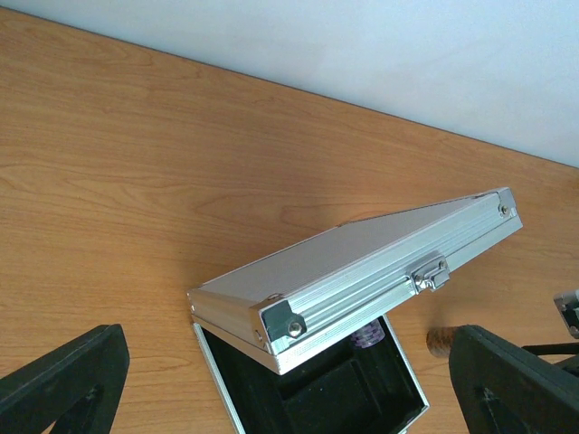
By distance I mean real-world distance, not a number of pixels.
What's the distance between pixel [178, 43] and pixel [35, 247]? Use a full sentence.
Pixel [35, 247] lies at a distance from pixel [178, 43] of about 29.5 cm.
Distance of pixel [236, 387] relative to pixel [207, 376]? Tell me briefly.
Between pixel [207, 376] and pixel [236, 387], the distance is 3.4 cm.
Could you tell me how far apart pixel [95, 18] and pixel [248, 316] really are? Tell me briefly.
The distance from pixel [95, 18] to pixel [248, 316] is 43.1 cm.
